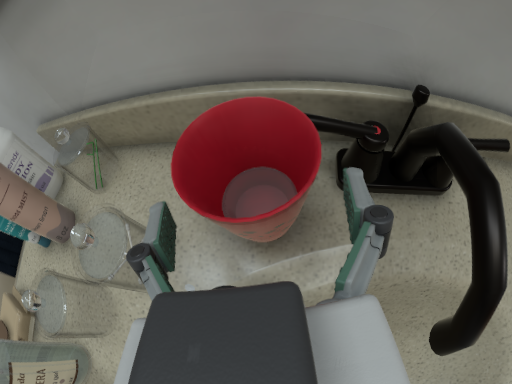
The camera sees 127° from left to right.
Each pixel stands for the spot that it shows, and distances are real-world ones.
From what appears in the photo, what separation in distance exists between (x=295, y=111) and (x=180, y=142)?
0.085 meters

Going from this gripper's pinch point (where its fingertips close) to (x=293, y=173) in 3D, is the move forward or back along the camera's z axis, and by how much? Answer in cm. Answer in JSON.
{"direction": "forward", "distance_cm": 5.1}

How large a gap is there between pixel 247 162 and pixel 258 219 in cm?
11.2

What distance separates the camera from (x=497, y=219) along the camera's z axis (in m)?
0.078

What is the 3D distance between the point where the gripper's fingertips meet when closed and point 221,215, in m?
0.058

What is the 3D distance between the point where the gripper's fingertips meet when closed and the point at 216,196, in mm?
64

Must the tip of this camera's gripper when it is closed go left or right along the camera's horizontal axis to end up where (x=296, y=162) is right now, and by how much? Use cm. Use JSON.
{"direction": "right", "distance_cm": 3.5}

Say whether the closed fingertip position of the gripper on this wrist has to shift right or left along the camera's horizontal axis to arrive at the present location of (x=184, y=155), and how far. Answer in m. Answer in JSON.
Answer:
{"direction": "left", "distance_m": 0.052}

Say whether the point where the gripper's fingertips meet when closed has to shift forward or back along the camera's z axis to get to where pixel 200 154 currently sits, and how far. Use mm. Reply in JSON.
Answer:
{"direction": "forward", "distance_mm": 23}

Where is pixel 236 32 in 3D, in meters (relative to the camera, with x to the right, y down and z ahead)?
(-0.018, -0.148, 0.179)

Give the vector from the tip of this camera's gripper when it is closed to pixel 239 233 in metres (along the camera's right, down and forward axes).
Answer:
(-0.011, 0.024, 0.008)

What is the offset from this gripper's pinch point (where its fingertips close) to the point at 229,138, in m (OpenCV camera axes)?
(-0.022, -0.053, 0.037)

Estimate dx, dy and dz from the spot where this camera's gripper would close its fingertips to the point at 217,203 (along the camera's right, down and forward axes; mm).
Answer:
(-35, 4, 52)

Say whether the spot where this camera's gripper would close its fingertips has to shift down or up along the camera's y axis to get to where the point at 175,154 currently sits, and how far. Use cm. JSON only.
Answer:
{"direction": "up", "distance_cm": 3.2}

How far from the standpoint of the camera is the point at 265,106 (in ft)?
0.554

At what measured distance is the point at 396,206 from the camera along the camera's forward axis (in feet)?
0.757

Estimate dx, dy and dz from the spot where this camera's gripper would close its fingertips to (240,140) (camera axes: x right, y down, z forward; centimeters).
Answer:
(-1.3, -5.2, 4.3)

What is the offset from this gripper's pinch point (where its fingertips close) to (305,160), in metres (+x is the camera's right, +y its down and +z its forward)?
(0.038, -0.030, 0.014)

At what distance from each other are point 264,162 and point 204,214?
0.372 feet

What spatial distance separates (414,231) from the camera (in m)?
0.214
